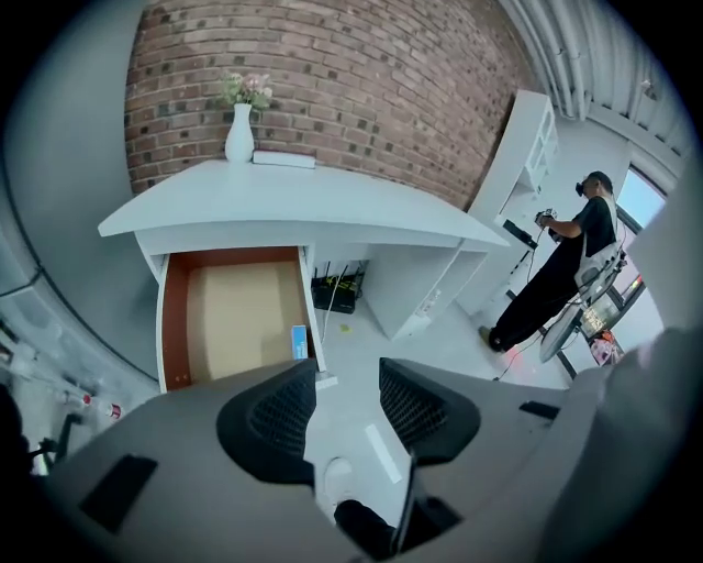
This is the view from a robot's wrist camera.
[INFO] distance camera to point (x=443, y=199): 1171 mm
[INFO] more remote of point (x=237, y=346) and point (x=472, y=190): point (x=472, y=190)
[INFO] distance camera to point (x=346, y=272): 1119 mm
